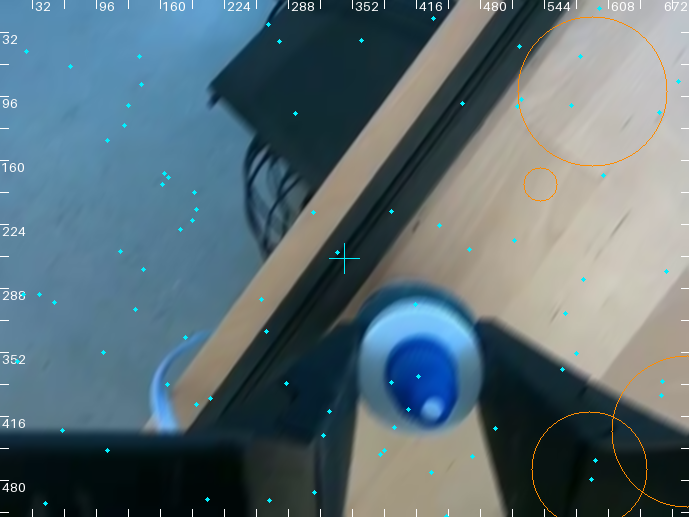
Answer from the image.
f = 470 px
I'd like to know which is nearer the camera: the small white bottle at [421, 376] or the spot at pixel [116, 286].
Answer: the small white bottle at [421, 376]
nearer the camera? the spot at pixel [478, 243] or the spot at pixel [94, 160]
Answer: the spot at pixel [478, 243]
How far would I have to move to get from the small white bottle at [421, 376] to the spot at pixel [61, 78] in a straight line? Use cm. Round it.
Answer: 130 cm
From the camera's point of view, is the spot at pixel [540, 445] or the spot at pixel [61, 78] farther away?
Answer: the spot at pixel [61, 78]
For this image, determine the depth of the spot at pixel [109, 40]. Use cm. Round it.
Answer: 110 cm
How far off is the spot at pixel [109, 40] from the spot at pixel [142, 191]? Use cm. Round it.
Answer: 36 cm
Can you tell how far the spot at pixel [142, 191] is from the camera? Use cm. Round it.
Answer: 108 cm
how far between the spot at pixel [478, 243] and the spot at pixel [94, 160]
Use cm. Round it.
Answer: 113 cm
